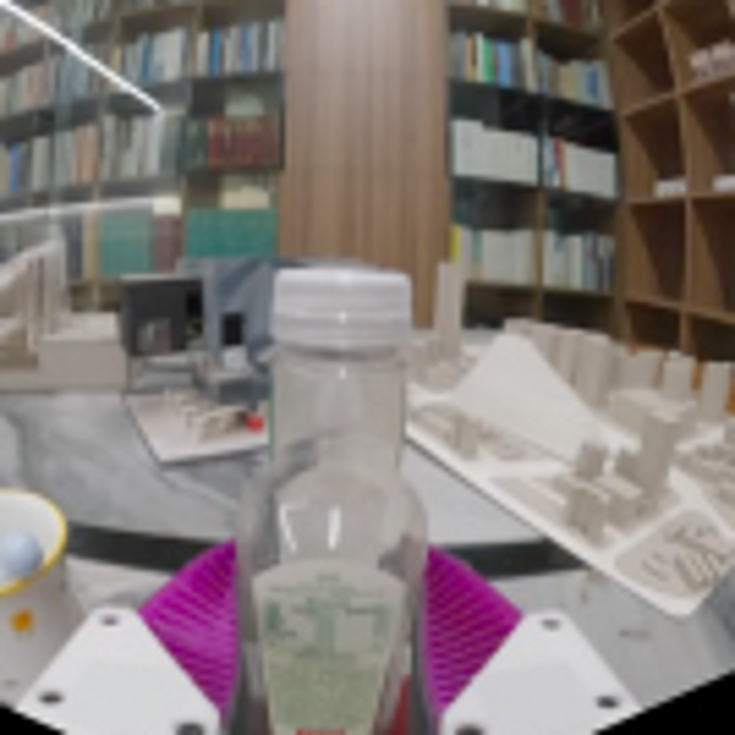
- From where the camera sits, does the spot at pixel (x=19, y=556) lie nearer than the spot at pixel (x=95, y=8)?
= yes
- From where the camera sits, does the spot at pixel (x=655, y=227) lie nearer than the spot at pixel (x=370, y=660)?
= no
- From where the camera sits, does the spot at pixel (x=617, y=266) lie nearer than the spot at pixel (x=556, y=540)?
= no
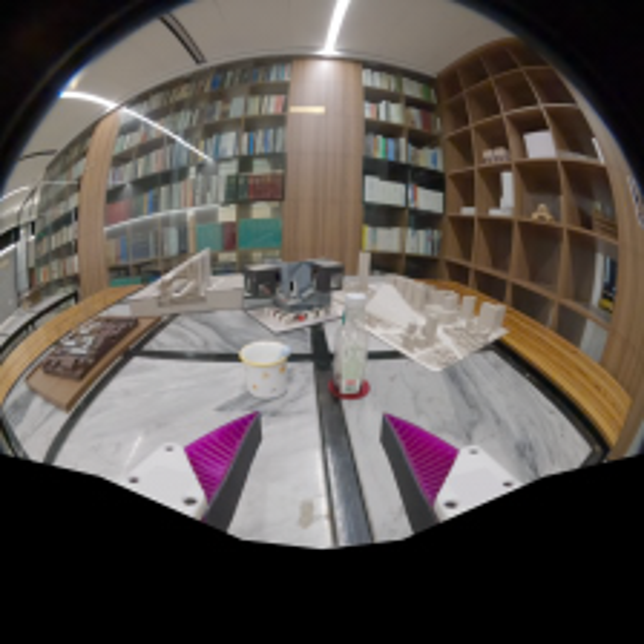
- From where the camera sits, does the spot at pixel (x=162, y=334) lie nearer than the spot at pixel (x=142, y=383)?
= no
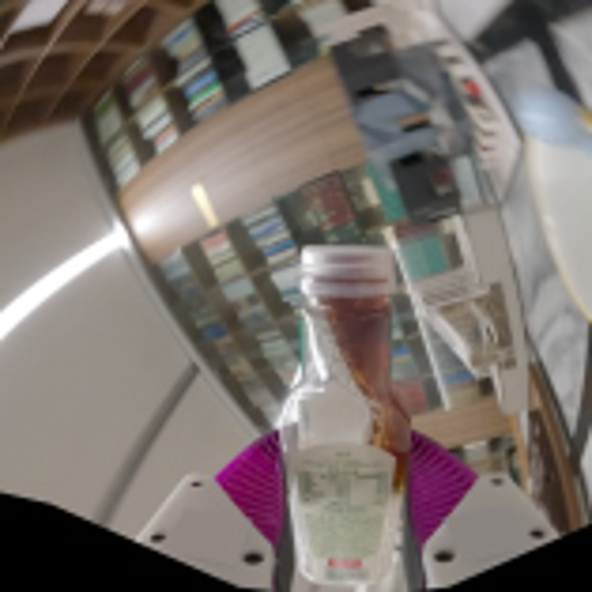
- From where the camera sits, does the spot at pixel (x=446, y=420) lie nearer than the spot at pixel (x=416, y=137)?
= no
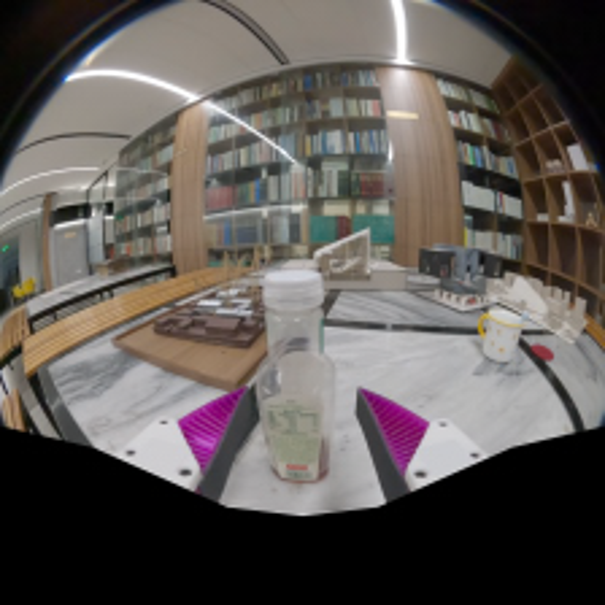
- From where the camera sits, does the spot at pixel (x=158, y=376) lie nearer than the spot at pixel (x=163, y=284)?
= yes
